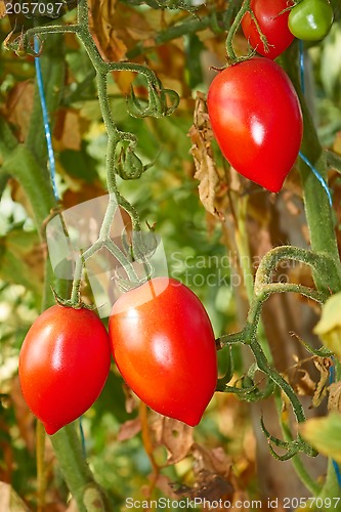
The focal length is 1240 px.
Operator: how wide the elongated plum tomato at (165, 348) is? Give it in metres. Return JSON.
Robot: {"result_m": 0.046}
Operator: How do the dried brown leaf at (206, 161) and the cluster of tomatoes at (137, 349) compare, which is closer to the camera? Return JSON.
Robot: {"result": "cluster of tomatoes"}
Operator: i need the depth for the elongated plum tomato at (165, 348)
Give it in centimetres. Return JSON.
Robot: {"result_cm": 56.1}
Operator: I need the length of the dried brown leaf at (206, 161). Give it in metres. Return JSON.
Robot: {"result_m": 0.068}
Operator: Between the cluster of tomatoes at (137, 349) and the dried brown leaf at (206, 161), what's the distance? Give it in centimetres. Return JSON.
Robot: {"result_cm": 13.8}
